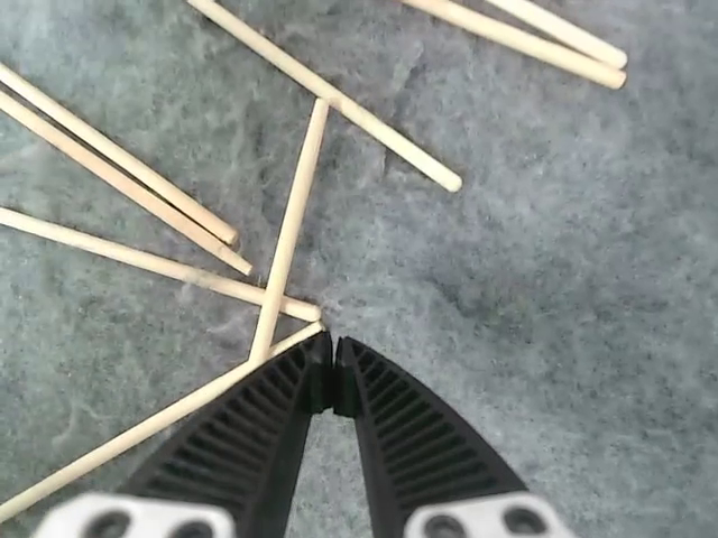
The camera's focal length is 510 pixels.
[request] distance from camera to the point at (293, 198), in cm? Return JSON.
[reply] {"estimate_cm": 17.7}
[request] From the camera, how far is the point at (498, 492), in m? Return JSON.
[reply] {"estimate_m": 0.082}
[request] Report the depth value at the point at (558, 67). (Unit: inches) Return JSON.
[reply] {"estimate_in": 6.5}
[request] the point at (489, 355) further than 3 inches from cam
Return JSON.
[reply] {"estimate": true}
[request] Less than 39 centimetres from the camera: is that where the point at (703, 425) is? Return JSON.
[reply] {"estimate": true}
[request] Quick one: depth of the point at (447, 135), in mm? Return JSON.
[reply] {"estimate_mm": 171}
